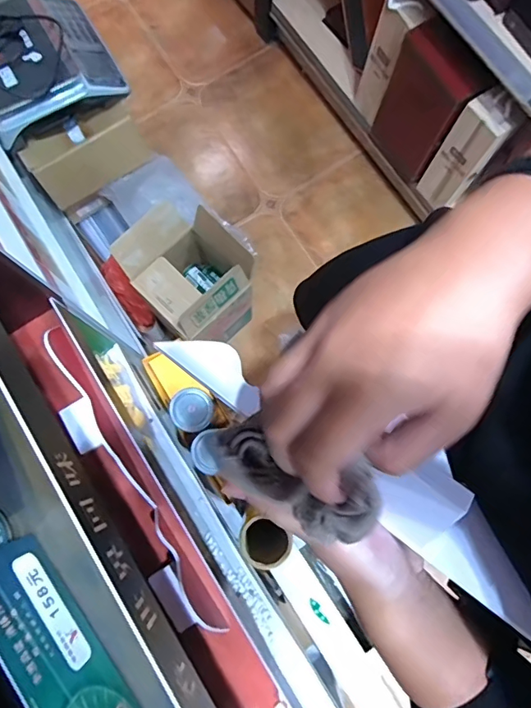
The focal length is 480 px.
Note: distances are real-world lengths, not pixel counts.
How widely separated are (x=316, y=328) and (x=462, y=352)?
0.07 meters

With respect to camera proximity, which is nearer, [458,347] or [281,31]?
[458,347]

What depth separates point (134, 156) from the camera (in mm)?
1471

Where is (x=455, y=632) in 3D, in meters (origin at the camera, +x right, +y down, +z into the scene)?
(0.119, 0.175, 0.307)

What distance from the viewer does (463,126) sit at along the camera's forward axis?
1.11 m

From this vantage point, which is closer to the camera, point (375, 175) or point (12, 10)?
point (12, 10)

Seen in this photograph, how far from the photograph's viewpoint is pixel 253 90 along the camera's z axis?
5.698 ft

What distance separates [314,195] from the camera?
5.278ft

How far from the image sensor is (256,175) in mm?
1630

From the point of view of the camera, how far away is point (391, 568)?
0.924 feet

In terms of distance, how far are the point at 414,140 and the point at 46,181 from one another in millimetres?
1073

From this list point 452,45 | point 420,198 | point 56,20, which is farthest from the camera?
point 420,198

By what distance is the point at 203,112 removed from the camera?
5.293 ft

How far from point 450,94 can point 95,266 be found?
1.05 metres

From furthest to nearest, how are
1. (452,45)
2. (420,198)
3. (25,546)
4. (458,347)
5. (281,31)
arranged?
(281,31)
(420,198)
(452,45)
(25,546)
(458,347)

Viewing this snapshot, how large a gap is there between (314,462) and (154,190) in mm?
1337

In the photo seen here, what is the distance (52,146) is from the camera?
128.0 centimetres

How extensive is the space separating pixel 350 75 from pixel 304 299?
98.5 cm

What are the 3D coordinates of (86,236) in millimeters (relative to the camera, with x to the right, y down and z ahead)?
(-574, -378, 1517)

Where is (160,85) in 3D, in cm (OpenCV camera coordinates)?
(-37.9, -96.5, 171.4)

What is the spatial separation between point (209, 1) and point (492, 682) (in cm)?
217.9

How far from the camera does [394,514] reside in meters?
0.29

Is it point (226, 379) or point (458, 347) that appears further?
point (226, 379)
